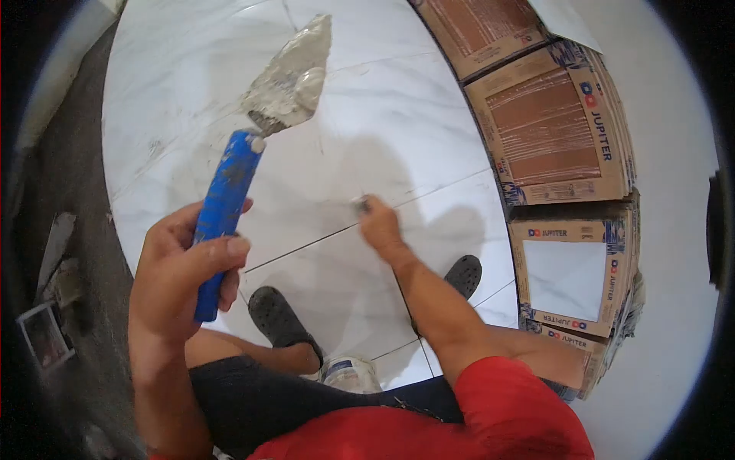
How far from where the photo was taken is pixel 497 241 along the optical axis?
0.666m

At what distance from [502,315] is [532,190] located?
0.452 metres

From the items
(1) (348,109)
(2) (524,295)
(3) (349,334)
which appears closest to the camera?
(1) (348,109)

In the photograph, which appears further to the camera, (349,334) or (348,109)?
(349,334)

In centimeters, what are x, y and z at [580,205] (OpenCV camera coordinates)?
(59.9, -7.0, 45.1)

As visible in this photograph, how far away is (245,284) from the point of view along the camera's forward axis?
0.553 m

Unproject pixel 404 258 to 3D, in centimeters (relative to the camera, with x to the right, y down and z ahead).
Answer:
(6.5, 4.6, 38.8)

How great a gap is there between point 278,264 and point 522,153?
28.75 inches

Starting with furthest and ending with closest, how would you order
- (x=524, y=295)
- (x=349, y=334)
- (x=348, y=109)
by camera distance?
(x=524, y=295)
(x=349, y=334)
(x=348, y=109)

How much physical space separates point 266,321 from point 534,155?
0.840m

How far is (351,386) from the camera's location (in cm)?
48.8

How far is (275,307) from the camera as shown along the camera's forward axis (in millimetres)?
527

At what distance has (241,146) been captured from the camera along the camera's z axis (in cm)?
14.8

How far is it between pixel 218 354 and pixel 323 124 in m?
0.528

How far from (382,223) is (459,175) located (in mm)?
313

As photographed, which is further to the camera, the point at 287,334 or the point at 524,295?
the point at 524,295

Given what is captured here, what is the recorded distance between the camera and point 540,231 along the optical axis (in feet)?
1.838

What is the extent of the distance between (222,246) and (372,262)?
50.2 cm

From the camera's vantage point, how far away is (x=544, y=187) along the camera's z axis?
51.7cm

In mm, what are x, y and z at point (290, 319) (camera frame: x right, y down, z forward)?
(-191, 226, 556)

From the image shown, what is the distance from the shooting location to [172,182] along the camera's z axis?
47.8 centimetres

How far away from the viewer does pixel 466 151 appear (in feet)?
1.954
